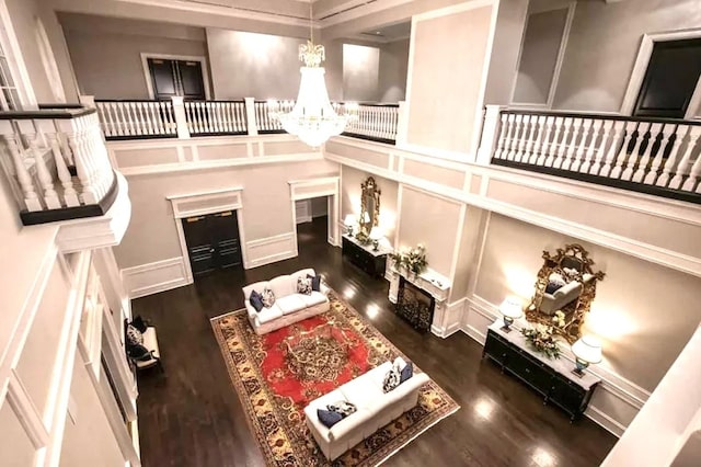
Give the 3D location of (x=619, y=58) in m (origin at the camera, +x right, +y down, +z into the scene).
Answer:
(4.31, -2.80, 5.21)

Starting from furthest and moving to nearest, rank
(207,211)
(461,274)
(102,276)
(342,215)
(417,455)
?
(342,215) > (207,211) > (461,274) > (102,276) > (417,455)

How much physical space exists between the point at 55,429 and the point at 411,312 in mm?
5757

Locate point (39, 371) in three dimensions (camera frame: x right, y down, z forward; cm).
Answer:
(-171, 76, 179)

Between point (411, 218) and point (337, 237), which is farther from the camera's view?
point (337, 237)

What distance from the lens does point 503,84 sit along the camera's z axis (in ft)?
16.1

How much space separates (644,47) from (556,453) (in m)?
6.01

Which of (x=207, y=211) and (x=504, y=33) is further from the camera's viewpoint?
(x=207, y=211)

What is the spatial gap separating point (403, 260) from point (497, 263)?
5.86 ft

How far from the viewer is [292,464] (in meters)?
4.23

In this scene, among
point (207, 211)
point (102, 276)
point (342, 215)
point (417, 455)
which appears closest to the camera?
point (417, 455)

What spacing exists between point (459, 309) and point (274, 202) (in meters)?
5.29

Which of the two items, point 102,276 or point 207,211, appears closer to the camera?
point 102,276

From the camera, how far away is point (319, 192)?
930cm

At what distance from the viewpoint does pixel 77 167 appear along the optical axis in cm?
231

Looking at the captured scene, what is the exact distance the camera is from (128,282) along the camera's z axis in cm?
729

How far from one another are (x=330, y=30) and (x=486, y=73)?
476 cm

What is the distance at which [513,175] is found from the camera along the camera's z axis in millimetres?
4598

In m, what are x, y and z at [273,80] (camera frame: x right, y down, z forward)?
(-2.12, -4.20, 8.95)

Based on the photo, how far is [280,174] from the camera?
27.9ft

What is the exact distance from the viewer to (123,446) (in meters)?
3.80

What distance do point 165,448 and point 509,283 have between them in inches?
230

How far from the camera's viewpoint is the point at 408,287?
677 cm
